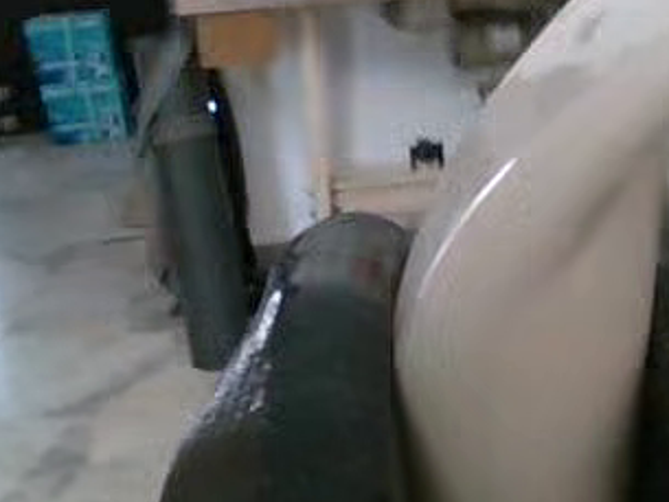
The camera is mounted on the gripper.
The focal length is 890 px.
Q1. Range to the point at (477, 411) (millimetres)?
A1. about 64 mm

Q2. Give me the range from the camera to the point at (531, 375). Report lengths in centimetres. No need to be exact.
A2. about 6 cm

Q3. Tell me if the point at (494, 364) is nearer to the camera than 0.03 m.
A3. no

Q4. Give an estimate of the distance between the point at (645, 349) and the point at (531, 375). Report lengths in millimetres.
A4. about 10 mm

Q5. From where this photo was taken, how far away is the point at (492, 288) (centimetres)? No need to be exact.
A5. about 6 cm

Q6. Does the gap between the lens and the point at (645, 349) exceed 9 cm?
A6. no

